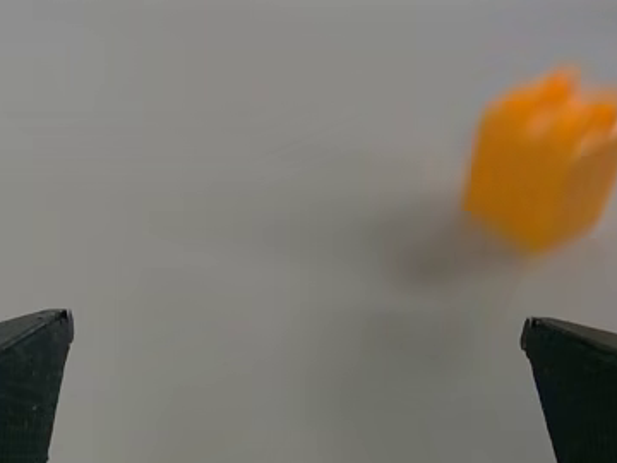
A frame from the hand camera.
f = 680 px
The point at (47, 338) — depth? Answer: 8.8 centimetres
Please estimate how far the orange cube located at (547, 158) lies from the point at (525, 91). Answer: 2.7 centimetres
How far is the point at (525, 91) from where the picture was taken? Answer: 21.4 centimetres
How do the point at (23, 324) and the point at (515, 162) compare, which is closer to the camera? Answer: the point at (23, 324)
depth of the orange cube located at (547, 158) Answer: 19.7 centimetres
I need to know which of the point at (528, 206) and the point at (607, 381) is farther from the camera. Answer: the point at (528, 206)
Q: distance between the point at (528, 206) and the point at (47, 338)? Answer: 15.6 centimetres
